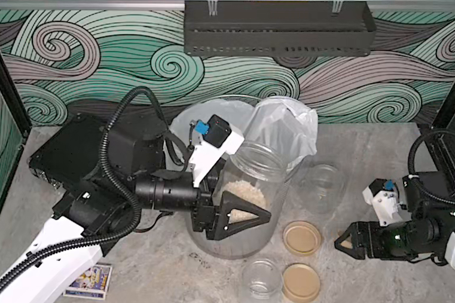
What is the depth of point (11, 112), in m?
1.201
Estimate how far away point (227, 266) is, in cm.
96.2
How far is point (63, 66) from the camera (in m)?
1.133
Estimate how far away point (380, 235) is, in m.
0.764
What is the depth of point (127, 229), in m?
0.533
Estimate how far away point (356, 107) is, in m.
1.233
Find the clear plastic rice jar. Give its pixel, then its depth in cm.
(323, 187), 99.5 cm
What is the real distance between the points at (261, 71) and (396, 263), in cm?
57.3
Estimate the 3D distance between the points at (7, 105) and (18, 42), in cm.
19.3
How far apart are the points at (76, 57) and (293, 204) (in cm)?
66.2
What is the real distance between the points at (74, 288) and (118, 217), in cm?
47.5
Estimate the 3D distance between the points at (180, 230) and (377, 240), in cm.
44.5
